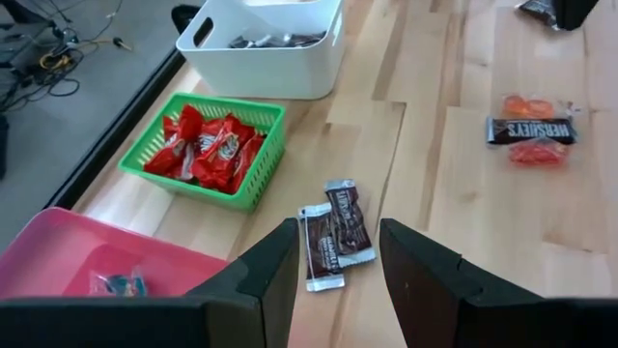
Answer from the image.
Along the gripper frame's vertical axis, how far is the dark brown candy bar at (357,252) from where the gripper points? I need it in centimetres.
down by 9.6
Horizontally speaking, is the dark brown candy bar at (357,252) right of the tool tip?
yes
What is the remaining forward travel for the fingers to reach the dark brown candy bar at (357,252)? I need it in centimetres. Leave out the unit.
13.2
